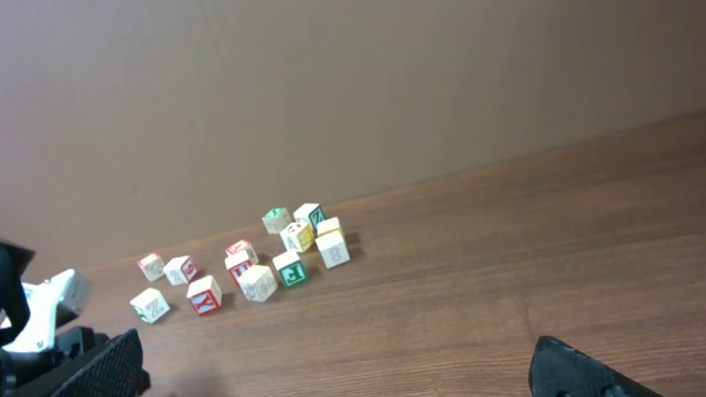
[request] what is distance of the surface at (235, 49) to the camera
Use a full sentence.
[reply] From the viewpoint of this photo, the surface at (235, 49) is 55.9 centimeters away.
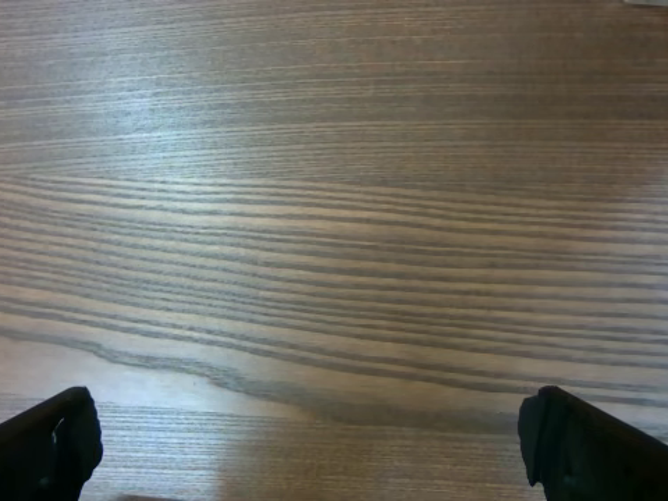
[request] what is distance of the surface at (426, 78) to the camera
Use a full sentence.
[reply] From the viewpoint of this photo, the surface at (426, 78) is 26.7 centimeters away.
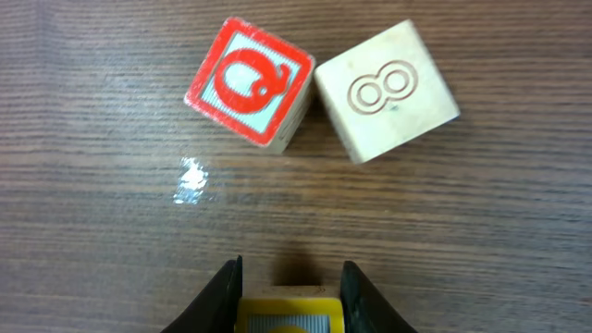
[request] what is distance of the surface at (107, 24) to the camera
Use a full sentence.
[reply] From the viewpoint of this photo, the surface at (107, 24) is 12.4 centimeters away.
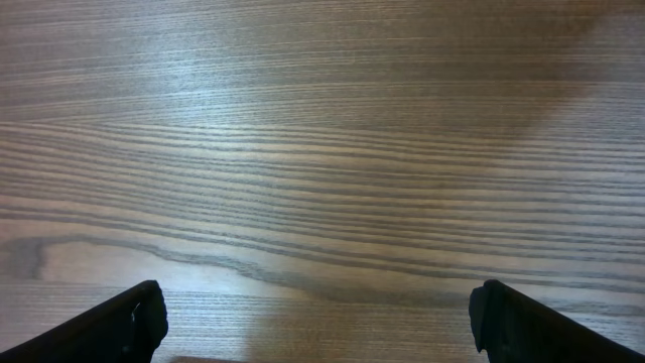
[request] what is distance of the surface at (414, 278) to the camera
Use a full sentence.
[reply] From the viewpoint of this photo, the surface at (414, 278) is 27.7 centimeters away.
